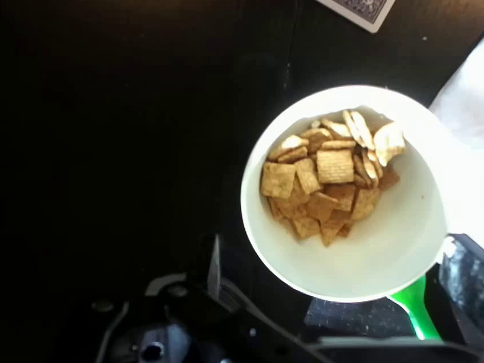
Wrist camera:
Tell me the width of the white bowl at pixel (351, 272) in the real world. Round it. Answer in a sentence. Width-wise, the white bowl at pixel (351, 272) comes in at 0.11 m.
How much distance separates the camera from the white bowl at pixel (351, 272)? Round it. Answer in a sentence. The z-distance from the camera to the white bowl at pixel (351, 272) is 0.24 m.
What is the depth value of the green spoon at pixel (409, 297)? Round it. Answer in a sentence. The distance between the lens and the green spoon at pixel (409, 297) is 0.29 m.
